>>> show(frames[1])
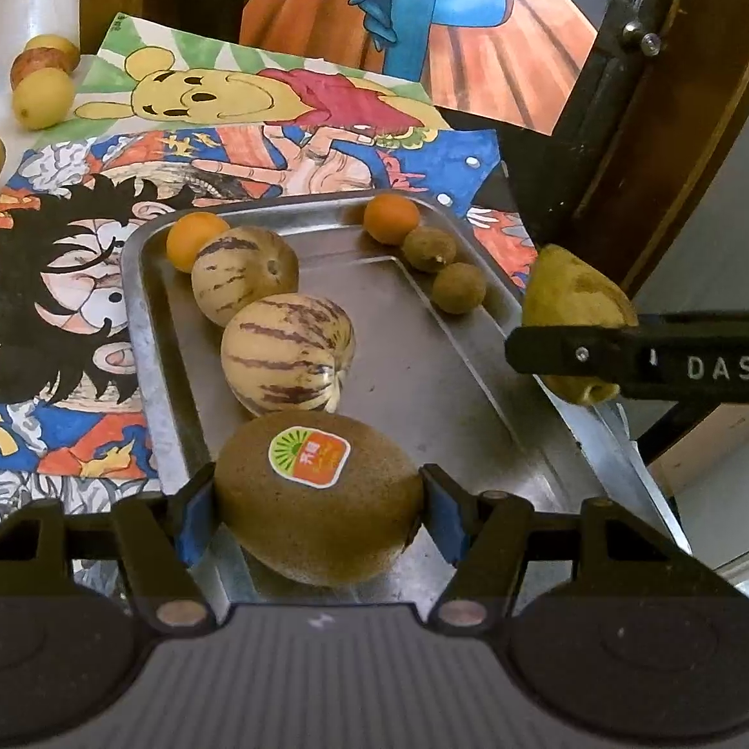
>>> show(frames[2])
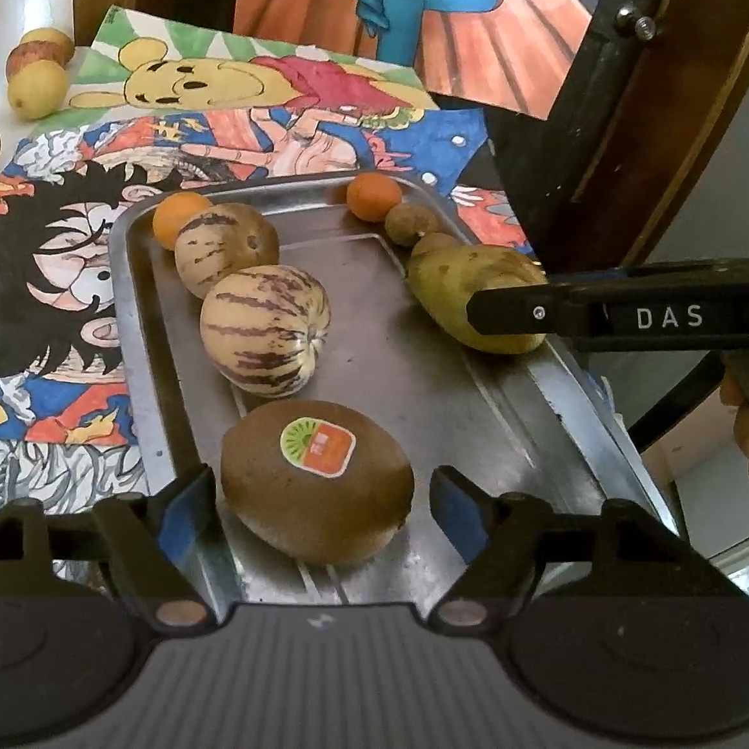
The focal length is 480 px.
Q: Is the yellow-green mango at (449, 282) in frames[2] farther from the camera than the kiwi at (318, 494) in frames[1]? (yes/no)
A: yes
